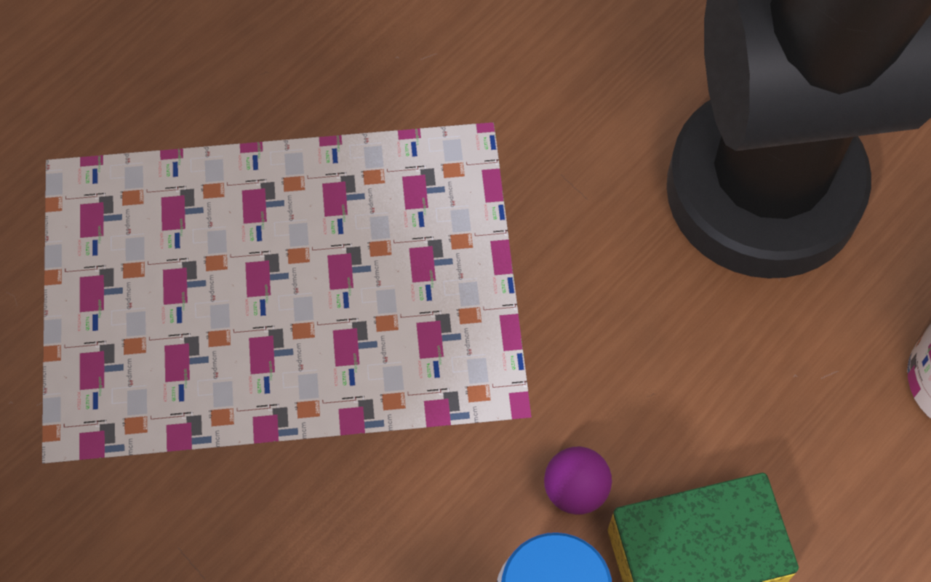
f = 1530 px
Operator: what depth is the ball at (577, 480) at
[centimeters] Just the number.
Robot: 87.8
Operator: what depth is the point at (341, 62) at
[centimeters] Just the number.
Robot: 104.0
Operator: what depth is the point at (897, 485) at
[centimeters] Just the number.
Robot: 91.9
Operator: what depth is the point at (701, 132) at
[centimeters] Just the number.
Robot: 98.0
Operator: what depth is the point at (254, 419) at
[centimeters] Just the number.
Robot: 93.3
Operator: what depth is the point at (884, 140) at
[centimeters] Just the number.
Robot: 101.9
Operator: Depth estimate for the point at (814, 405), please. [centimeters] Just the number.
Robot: 94.0
